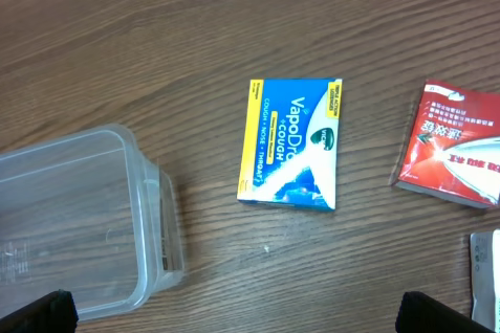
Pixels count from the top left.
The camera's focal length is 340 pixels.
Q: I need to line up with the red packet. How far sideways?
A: right by 0.180 m
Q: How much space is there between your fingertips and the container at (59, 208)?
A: 0.320 m
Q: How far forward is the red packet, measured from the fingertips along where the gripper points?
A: 0.186 m
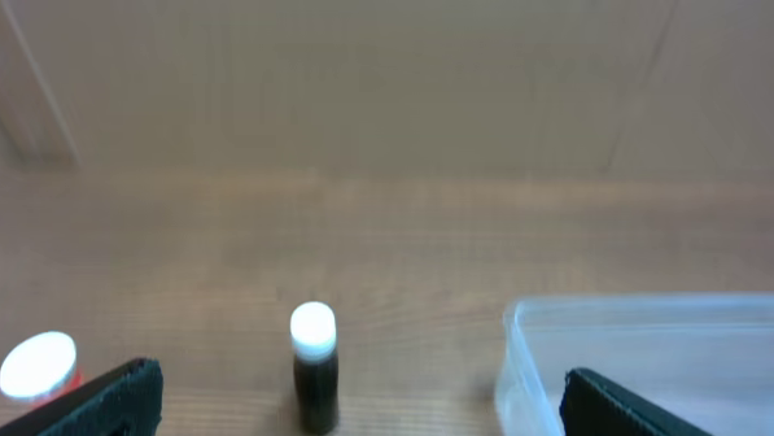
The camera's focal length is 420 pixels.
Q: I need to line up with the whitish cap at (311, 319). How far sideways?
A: left by 0.033 m
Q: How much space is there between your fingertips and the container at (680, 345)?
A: 0.370 m
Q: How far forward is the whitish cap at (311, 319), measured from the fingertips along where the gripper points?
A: 0.156 m
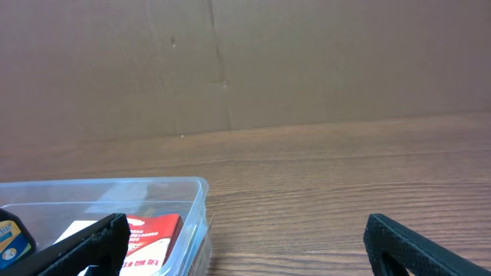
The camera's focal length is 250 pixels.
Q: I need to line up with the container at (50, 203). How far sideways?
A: left by 0.265 m
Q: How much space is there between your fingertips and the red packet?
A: 0.199 m
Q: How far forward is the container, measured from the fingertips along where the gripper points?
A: 0.195 m
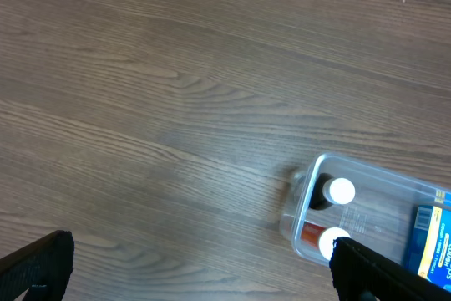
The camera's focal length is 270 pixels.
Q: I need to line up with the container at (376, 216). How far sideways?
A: right by 0.274 m
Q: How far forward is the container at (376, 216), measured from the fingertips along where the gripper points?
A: 0.264 m
